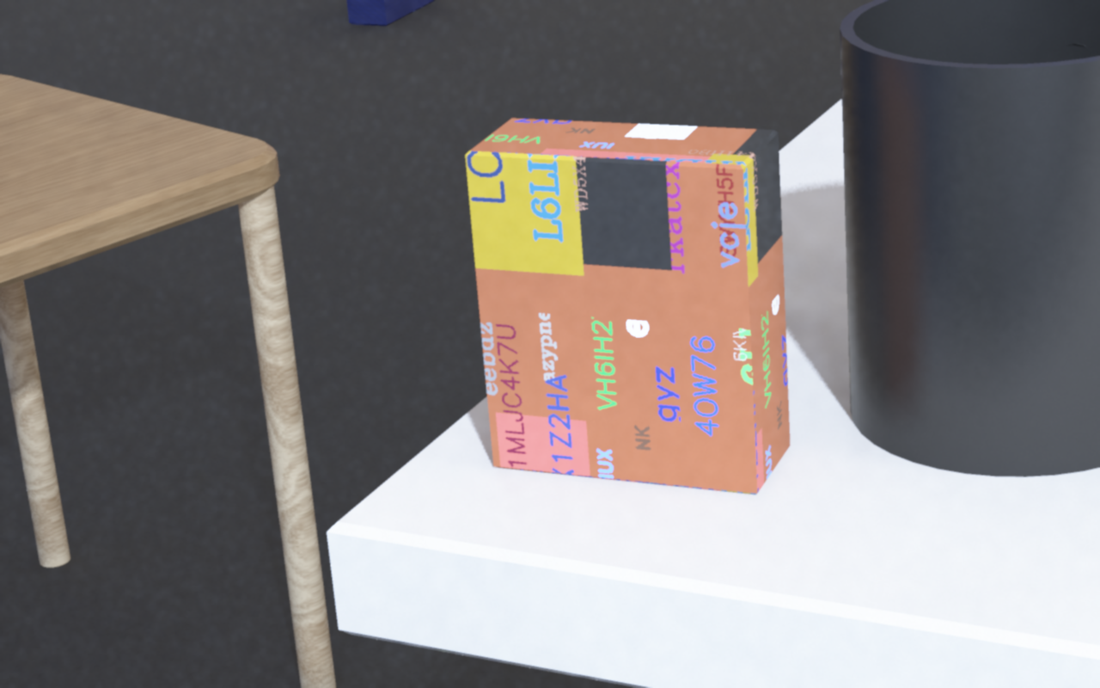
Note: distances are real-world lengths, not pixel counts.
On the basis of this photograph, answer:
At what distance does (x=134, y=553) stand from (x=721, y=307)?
67.20 inches

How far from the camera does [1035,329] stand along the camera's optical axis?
1.743 feet

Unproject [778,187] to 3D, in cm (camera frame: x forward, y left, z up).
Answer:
(54.2, -5.3, 3.6)

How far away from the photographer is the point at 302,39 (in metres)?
3.884

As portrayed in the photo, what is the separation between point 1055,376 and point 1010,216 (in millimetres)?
40

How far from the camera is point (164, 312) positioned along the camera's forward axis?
9.018 ft

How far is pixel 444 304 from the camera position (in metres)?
2.705

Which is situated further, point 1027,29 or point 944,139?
point 1027,29

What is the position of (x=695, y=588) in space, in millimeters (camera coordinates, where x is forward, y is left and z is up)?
(510, -32, -53)

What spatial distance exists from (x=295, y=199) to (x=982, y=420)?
8.546ft

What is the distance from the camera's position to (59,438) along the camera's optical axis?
243.1cm

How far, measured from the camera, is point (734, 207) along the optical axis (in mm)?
520

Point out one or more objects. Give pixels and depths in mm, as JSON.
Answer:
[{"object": "box", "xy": [632, 301], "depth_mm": 539}]

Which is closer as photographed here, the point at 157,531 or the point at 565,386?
the point at 565,386

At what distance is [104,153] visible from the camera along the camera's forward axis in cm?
176.7

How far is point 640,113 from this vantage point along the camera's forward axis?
10.985 ft

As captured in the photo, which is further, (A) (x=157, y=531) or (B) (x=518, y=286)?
(A) (x=157, y=531)

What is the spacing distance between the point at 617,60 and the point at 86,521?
5.250 ft
